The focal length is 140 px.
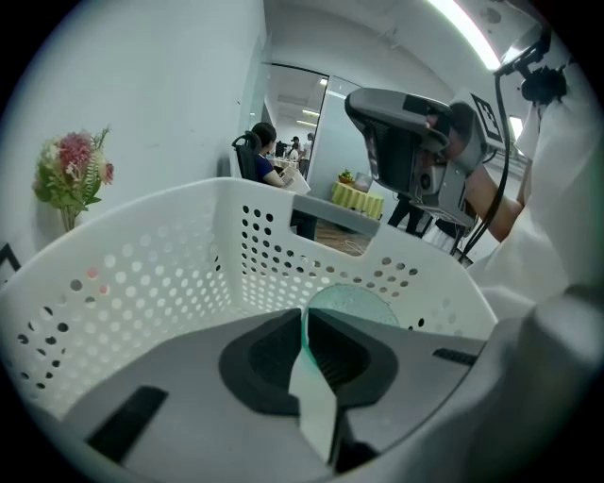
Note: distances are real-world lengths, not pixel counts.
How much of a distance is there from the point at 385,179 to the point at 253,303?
0.276 metres

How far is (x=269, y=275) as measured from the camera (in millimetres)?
186

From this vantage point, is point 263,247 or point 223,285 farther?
point 223,285

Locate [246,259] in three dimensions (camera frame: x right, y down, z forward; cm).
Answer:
(-7.9, 2.6, 18.8)

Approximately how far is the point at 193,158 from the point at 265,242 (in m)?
0.813

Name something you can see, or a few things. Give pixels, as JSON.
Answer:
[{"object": "basket wall", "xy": [142, 282]}]

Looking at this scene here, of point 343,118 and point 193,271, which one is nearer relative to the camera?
point 193,271

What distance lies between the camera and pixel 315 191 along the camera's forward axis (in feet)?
8.039

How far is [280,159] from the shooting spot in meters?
3.002

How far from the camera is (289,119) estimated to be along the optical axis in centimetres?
214.4

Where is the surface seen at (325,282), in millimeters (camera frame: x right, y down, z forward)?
(25, 49, 161)

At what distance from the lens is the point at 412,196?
0.159 meters

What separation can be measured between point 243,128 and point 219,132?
23.46 inches

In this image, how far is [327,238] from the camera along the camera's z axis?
7.617ft

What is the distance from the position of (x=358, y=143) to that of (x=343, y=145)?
281mm

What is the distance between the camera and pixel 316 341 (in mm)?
89

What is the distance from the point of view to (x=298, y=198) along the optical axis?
0.436 ft

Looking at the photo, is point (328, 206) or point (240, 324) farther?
point (328, 206)
